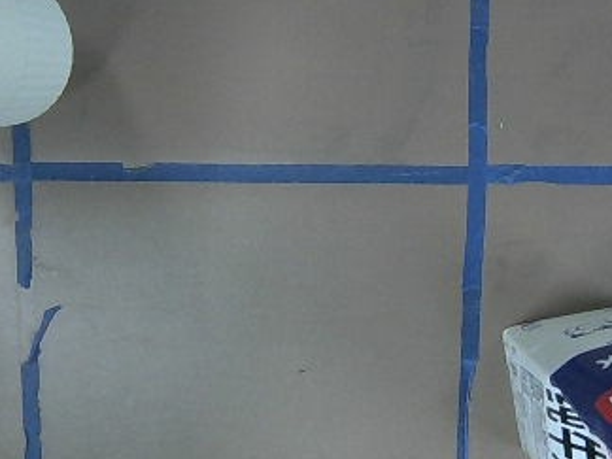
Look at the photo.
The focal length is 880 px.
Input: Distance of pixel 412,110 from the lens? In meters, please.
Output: approx. 0.460 m
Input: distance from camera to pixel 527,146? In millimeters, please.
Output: approx. 458 mm
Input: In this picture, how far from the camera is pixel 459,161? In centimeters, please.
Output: approx. 46.2 cm
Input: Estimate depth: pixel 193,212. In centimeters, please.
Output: approx. 47.4 cm
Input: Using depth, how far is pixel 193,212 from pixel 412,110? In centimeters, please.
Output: approx. 12.8 cm
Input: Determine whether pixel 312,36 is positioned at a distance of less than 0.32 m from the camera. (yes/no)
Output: no
